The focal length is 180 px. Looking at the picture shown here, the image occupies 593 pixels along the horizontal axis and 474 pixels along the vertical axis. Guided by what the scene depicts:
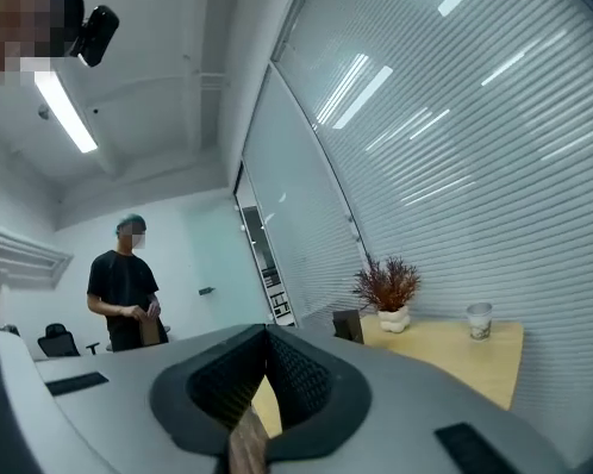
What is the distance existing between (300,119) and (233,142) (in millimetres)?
1373

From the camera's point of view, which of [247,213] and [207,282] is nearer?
[207,282]

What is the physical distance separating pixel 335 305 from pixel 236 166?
1.933 m

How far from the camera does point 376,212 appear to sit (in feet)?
2.241

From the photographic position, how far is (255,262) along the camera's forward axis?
2682 mm

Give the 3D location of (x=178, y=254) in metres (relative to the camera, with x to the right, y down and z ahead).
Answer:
(-1.718, 0.255, 2.269)

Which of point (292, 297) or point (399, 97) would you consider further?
point (292, 297)

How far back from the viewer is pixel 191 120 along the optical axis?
1.986 metres

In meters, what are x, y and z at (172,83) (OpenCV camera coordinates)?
(-1.478, -1.948, 1.507)

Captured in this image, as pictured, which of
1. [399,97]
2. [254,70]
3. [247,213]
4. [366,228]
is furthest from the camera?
[247,213]

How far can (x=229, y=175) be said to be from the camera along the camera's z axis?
102.48 inches

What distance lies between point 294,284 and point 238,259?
135.6 cm

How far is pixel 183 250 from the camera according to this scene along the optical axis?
231.4cm

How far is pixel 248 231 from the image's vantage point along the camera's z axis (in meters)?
2.746

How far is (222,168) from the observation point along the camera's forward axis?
2.807m

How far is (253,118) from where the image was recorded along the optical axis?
4.542ft

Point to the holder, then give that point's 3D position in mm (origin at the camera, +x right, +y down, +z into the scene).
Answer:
(349,324), at (153, 243, 474)

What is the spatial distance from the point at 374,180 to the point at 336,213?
0.285 m
